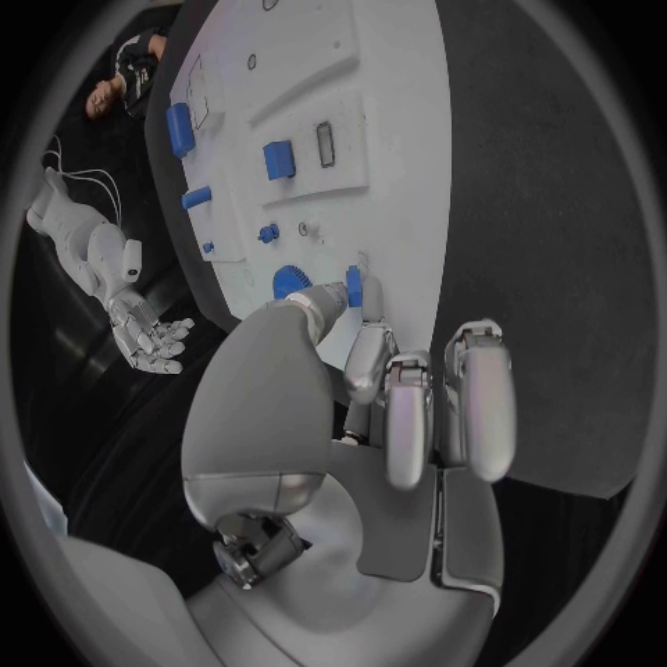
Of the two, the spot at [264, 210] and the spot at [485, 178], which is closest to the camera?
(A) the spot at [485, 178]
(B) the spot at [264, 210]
(A)

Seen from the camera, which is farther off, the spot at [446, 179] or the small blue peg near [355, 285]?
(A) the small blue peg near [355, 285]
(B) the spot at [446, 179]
(A)

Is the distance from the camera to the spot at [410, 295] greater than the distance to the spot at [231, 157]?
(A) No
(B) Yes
(A)

